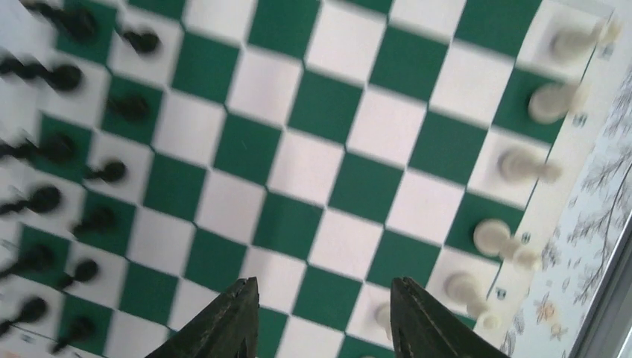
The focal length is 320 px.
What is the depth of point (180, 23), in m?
0.18
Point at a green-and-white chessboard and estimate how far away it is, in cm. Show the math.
Location: (321, 139)
Endpoints: (24, 179), (501, 179)
Apparent span = 501 − 24 = 477 px
Real span ≈ 29.4 cm
Distance = focal length × real span ÷ apparent span = 320 × 29.4 ÷ 477 = 19.7 cm
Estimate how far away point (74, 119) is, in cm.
19.5
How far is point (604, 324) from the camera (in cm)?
19.5
